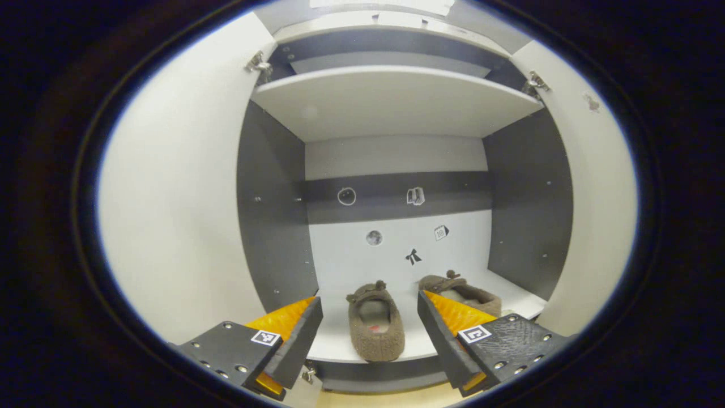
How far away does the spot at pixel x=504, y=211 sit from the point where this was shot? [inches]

Approx. 14.7 inches.

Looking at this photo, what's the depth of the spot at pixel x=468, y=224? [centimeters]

Approx. 41.6 centimeters.

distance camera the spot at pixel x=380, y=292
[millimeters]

Approx. 300 millimeters.

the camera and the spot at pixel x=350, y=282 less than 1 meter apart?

Yes.

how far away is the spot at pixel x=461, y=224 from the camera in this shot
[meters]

Approx. 0.417 meters.

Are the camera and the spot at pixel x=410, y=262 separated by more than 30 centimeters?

Yes.

